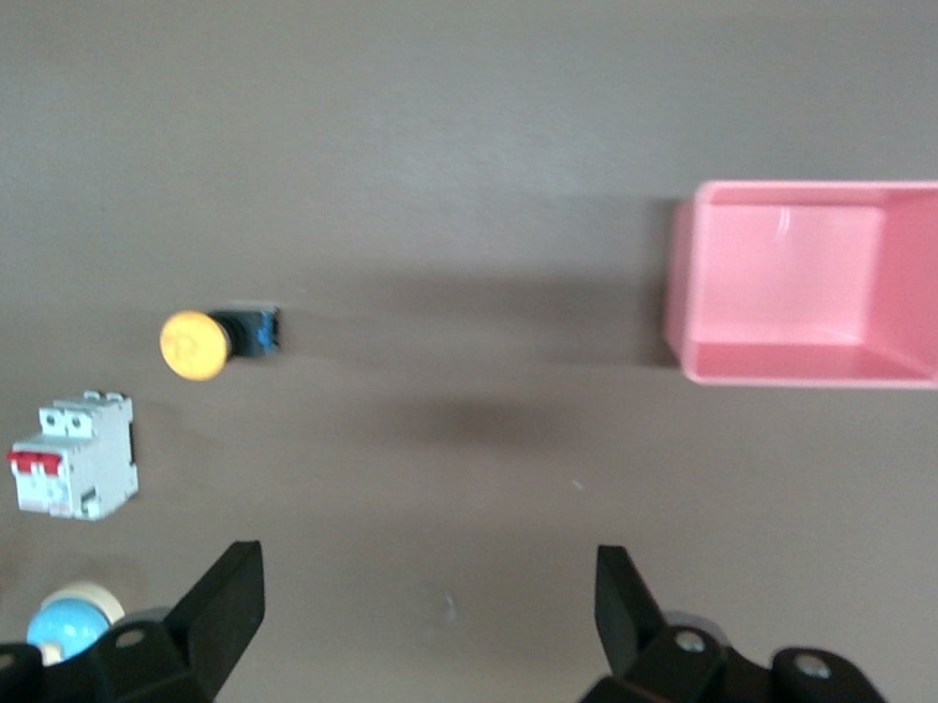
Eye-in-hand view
Bucketing x into two bins where bin 0 is the right half, which does the yellow button at (x=194, y=343) fall in, column 1 or column 0? Answer in JSON.
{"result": "column 1"}

Swinging the camera right or left: which one points it more away from the pink box at (x=682, y=299)? Answer in JSON.
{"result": "left"}

Which half of the picture would contain the part of the pink box at (x=682, y=299), right or left, after a flip that keeps the top and bottom edges where they are? Answer in JSON.
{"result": "left"}

If I poke the yellow button at (x=194, y=343) on its left side, will it slide toward the centre of the photo? Answer in JSON.
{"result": "yes"}

